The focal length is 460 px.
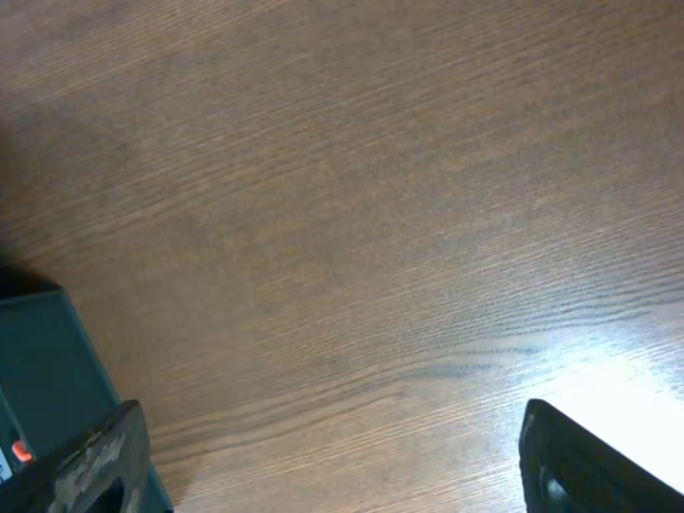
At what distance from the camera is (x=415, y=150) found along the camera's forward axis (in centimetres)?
30.7

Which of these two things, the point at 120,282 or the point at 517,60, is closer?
the point at 517,60

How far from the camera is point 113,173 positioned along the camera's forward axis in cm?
31.7

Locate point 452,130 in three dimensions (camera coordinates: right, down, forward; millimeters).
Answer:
(73, -83, 305)

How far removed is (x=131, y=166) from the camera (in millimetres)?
316

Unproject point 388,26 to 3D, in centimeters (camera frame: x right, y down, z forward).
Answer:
(3.0, -15.1, 30.1)

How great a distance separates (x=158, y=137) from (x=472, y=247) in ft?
0.738

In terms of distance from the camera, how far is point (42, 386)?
10.85 inches

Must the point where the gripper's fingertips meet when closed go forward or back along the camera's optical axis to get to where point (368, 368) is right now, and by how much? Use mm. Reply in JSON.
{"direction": "forward", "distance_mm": 225}

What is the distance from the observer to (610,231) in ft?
1.004

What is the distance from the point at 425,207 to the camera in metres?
0.310

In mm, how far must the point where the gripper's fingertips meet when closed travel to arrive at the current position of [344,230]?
225

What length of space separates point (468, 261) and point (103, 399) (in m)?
0.268

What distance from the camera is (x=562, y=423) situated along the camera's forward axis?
80mm

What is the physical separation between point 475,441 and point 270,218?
20.9 centimetres

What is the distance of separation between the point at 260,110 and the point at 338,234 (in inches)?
3.87

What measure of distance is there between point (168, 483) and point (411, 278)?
0.230 m

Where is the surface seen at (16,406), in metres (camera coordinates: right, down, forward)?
(-0.181, 0.084, 0.255)

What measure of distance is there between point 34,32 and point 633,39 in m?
0.398

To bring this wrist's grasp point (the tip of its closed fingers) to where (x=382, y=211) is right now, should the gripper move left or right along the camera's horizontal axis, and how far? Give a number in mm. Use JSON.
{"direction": "right", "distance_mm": 28}

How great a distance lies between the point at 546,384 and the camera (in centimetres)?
31.6

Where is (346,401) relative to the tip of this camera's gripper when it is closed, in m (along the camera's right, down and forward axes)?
(0.004, 0.066, 0.228)

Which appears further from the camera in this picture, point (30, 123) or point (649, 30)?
point (30, 123)

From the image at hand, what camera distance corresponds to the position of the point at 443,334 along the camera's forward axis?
31.6cm
